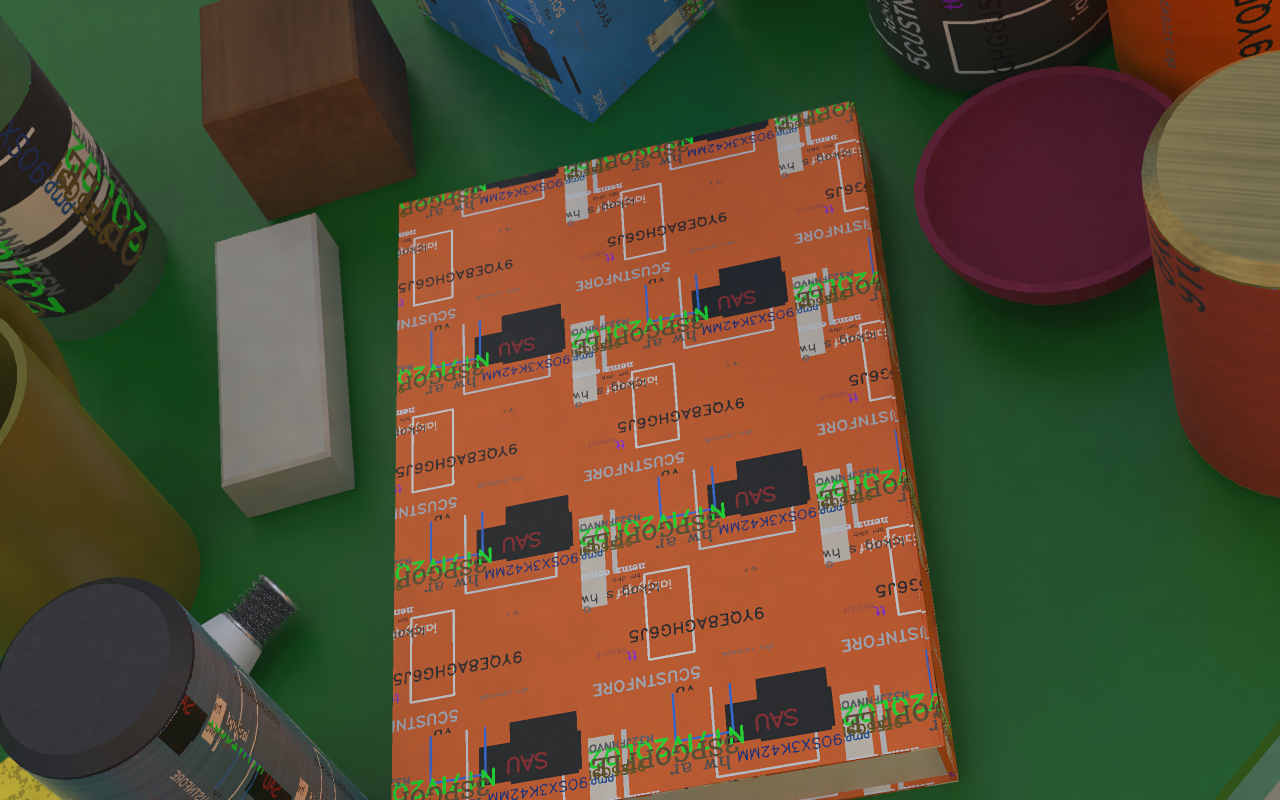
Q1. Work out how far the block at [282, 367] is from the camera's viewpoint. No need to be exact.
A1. 0.71m.

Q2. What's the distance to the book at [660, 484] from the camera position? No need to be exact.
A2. 0.64m.

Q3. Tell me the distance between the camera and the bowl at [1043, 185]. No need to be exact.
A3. 0.69m.

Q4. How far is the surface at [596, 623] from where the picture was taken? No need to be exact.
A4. 0.63m.

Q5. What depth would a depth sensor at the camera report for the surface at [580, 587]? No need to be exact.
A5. 0.63m.

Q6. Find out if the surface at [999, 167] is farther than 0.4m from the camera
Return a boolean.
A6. True

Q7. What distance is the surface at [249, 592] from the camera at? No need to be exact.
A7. 0.67m.

